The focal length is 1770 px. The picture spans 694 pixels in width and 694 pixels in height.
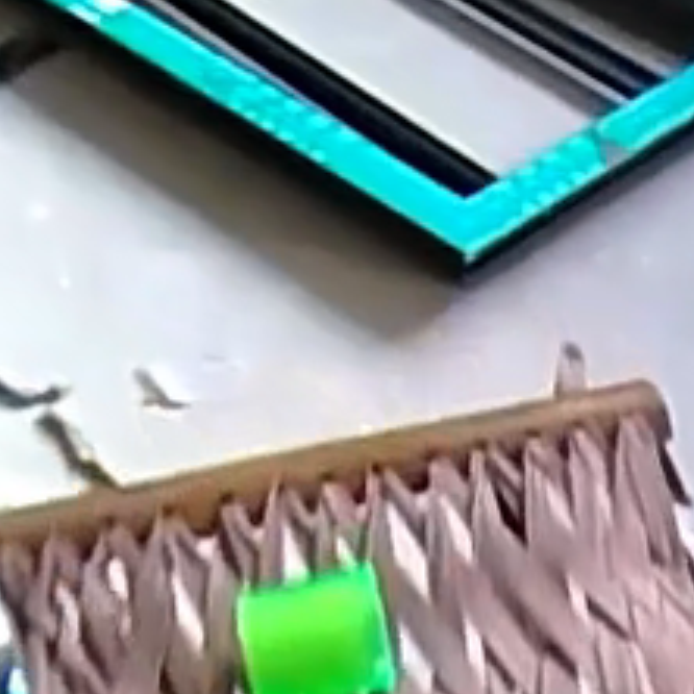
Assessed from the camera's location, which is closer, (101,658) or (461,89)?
(101,658)

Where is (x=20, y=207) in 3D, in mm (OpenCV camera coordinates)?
(-247, -106, 1360)

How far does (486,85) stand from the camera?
156.9 cm

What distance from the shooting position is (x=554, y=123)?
152.8cm

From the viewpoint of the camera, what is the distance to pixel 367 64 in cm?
159.0

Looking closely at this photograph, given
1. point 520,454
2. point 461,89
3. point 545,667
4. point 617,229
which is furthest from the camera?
point 461,89

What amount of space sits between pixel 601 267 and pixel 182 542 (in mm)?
625

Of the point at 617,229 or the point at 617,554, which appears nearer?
the point at 617,554

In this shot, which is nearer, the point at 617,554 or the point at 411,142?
the point at 617,554

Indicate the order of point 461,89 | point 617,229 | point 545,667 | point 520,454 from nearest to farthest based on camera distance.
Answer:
1. point 545,667
2. point 520,454
3. point 617,229
4. point 461,89

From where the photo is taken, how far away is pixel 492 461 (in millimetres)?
798

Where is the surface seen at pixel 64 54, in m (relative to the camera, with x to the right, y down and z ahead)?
(-0.250, -0.258, 1.567)

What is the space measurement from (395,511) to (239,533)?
68 mm

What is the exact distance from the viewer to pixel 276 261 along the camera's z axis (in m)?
1.395

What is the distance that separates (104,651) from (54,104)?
82.2 cm

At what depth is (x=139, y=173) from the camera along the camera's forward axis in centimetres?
143.9

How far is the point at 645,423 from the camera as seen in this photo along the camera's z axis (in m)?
0.813

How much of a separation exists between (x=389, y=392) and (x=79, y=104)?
40.6cm

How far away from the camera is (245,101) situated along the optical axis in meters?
1.395

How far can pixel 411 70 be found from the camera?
5.189 feet

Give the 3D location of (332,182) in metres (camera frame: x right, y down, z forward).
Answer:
(-0.011, -0.129, 1.396)

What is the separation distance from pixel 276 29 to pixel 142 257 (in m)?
0.351

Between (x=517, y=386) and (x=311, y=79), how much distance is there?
0.340 m
